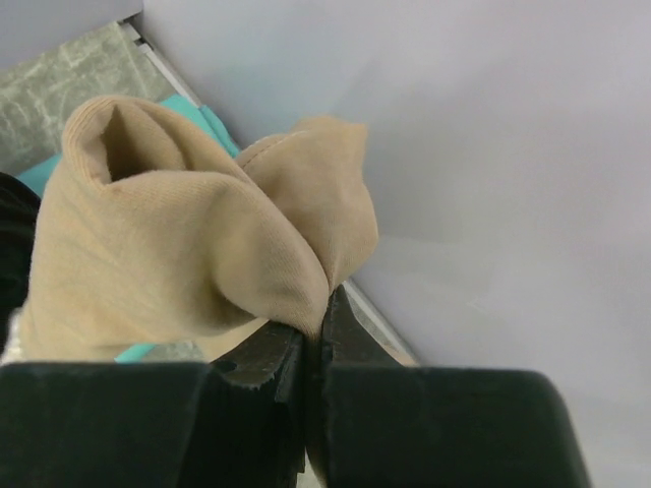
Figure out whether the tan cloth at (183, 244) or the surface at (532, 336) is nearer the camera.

the tan cloth at (183, 244)

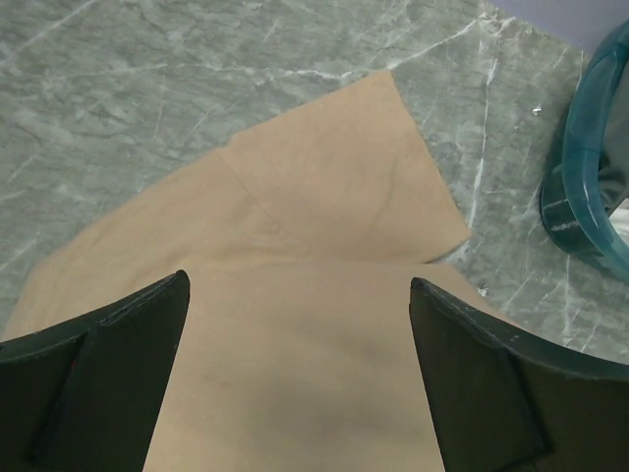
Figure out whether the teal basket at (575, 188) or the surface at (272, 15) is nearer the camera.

the teal basket at (575, 188)

